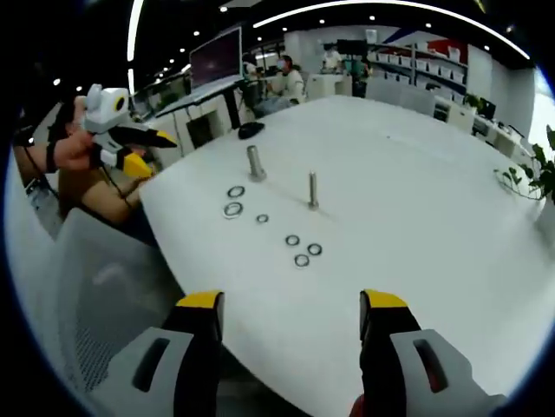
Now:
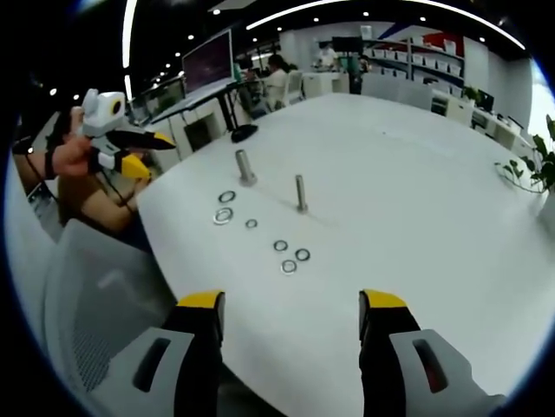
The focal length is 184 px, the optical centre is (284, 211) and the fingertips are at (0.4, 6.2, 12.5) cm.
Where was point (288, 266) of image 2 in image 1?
[301, 260]
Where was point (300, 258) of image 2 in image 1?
[312, 252]
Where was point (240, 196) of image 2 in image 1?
[250, 192]
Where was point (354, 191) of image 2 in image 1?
[362, 190]
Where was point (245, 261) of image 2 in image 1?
[257, 255]
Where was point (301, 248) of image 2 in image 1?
[313, 243]
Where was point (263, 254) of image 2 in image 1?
[273, 248]
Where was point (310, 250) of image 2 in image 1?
[322, 245]
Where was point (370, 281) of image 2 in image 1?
[374, 282]
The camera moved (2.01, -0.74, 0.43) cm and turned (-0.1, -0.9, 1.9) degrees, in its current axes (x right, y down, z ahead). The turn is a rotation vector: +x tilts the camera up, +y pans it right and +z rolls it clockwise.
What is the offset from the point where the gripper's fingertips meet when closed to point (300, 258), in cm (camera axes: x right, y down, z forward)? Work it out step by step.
Match in image 1: (312, 252)
Lens distortion: too large to triangulate
Depth: about 21.7 cm
Right of the camera = (x - centre x) * depth / focal length = (300 - 284) * 21.7 / 184 = 1.9 cm
Down from the camera = (y - centre y) * depth / focal length = (258 - 211) * 21.7 / 184 = 5.5 cm
From the fingertips = (right, down, depth) - fingertips = (1.9, 5.5, 21.7) - (0.4, 6.2, 12.5) = (1.5, -0.7, 9.2) cm
Between the fingers? no
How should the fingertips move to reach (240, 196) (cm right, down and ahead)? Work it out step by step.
Match in image 1: (250, 192)
Lens distortion: small
With the camera's turn undone = (250, 192) rotated by (0.1, 0.9, -1.9) degrees = (252, 193)
Disparity in x = 252 - 240 = 12 px
Pixels from centre = 252 - 284 = -32 px
Depth = (focal length * move right - pixels from centre * move ahead) / disparity = (184 * 2.01 - (-32) * 0.43) / 12 = (369.84 - (-13.76)) / 12 = 383.6 / 12 = 32.0 cm
Right of the camera = (x - centre x) * depth / focal length = (240 - 284) * 32.0 / 184 = -7.7 cm
Down from the camera = (y - centre y) * depth / focal length = (196 - 211) * 32.0 / 184 = -2.6 cm
From the fingertips = (right, down, depth) - fingertips = (-7.7, -2.6, 32.0) - (0.4, 6.2, 12.5) = (-8.1, -8.8, 19.5) cm
Between the fingers? no
